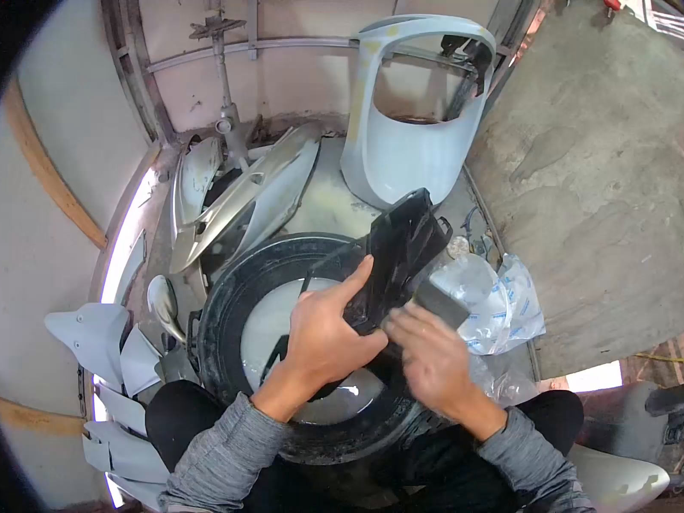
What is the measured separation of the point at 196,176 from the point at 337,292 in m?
0.665

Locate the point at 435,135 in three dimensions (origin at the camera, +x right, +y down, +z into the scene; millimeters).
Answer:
(283, -382, 721)

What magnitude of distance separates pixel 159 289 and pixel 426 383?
28.29 inches

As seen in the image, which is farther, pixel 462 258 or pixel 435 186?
pixel 435 186

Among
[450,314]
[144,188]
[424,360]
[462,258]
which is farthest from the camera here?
[144,188]

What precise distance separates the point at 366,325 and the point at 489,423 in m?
0.209

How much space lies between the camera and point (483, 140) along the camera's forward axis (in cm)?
86.8

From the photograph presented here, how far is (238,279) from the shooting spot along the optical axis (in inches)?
21.20

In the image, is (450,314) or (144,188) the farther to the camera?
(144,188)

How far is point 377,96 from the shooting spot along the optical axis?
96.7cm

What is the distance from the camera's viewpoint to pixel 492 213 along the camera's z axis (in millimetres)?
869

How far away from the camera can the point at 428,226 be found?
349 mm

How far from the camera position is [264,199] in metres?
0.671

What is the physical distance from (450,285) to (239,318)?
1.834 ft

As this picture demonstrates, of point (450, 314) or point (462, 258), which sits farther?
point (462, 258)

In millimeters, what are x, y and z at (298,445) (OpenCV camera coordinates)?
(-88, 338, 382)

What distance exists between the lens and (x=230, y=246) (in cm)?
75.2

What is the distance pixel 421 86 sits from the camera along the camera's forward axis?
0.898 m

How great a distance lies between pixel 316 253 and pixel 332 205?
304 millimetres

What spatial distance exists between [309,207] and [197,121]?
670 mm

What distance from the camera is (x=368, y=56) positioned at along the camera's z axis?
0.517 meters

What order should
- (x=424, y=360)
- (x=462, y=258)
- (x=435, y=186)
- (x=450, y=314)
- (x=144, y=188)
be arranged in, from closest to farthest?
1. (x=424, y=360)
2. (x=450, y=314)
3. (x=462, y=258)
4. (x=435, y=186)
5. (x=144, y=188)

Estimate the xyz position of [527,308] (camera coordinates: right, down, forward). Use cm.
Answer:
(46.7, 13.0, 53.7)
